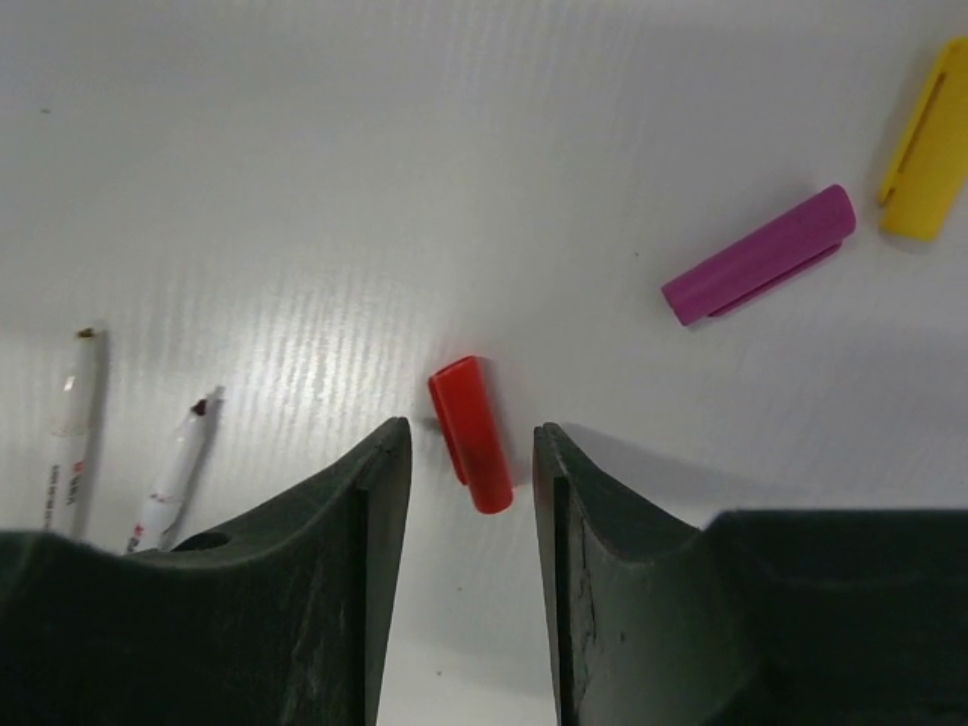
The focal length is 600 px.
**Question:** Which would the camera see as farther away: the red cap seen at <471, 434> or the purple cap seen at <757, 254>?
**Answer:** The red cap.

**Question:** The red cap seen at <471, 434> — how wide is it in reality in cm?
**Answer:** Roughly 1.3 centimetres.

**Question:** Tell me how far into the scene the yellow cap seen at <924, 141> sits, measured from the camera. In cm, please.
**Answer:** Roughly 12.1 centimetres.

